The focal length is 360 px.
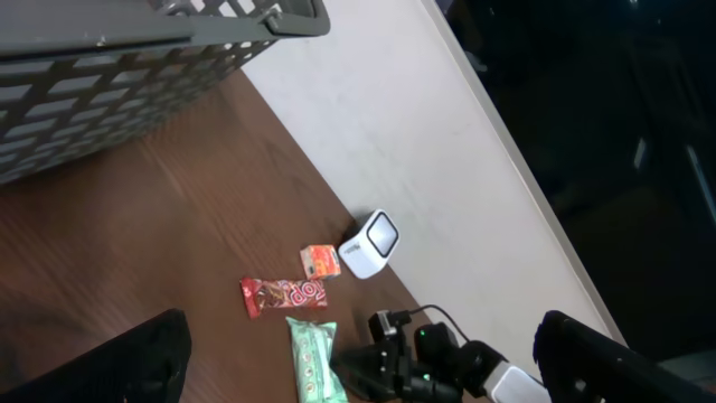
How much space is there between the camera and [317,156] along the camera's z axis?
2.587ft

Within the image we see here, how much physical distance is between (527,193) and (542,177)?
0.08 meters

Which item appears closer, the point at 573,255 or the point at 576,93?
the point at 576,93

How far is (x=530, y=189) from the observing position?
75.2cm

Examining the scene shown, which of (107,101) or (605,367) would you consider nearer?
(605,367)

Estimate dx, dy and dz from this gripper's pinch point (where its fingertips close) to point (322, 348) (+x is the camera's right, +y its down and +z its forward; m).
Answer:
(-0.053, 0.175, 0.420)

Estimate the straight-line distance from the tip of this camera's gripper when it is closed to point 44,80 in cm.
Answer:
17.4

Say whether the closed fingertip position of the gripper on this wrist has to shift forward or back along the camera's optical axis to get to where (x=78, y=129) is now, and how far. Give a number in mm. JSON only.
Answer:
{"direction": "forward", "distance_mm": 153}

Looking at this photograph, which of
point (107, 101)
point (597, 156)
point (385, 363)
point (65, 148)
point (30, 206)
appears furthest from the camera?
point (597, 156)

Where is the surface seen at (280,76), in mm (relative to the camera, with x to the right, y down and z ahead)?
(-162, -252, 729)

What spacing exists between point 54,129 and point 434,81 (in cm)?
60.1

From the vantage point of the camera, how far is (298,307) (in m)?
0.55

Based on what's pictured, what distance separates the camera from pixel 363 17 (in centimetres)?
66.1

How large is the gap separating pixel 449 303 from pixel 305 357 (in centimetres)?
50.6

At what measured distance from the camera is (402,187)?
78.9cm

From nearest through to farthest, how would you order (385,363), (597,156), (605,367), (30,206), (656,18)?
1. (605,367)
2. (30,206)
3. (385,363)
4. (656,18)
5. (597,156)

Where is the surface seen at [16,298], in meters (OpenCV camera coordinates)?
(-0.274, 0.077, 0.286)

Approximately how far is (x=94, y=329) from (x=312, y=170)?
1.681ft

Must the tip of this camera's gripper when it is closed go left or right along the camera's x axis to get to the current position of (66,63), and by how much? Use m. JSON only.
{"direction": "left", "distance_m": 0.125}

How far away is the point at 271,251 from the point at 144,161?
212 millimetres

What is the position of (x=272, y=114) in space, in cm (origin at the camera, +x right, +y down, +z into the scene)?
(-18.1, -17.9, 74.4)

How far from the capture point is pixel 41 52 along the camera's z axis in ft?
0.34

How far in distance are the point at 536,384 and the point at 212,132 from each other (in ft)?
1.90

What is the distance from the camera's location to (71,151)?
29.6 centimetres

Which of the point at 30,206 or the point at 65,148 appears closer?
the point at 65,148

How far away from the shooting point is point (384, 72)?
0.69 m

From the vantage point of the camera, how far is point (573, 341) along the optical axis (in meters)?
0.08
